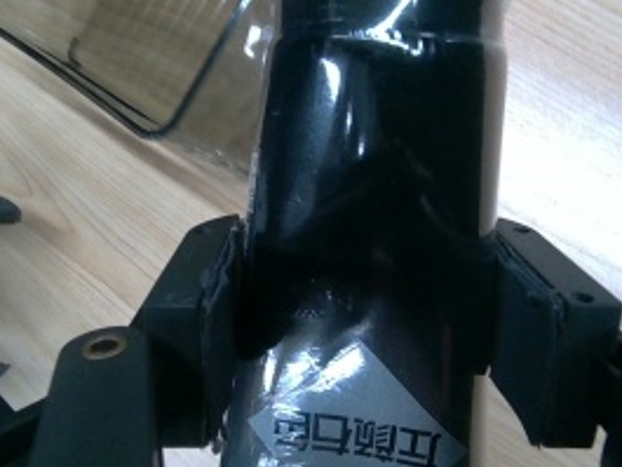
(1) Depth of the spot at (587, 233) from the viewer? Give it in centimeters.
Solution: 19.1 cm
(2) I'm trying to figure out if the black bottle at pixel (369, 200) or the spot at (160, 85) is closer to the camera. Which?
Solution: the black bottle at pixel (369, 200)
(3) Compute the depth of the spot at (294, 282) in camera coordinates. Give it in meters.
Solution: 0.082 m
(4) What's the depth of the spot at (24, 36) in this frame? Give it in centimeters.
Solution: 26.2 cm
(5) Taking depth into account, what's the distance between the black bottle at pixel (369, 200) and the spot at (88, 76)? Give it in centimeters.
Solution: 25.8 cm
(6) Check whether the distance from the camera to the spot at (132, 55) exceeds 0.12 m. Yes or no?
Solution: yes
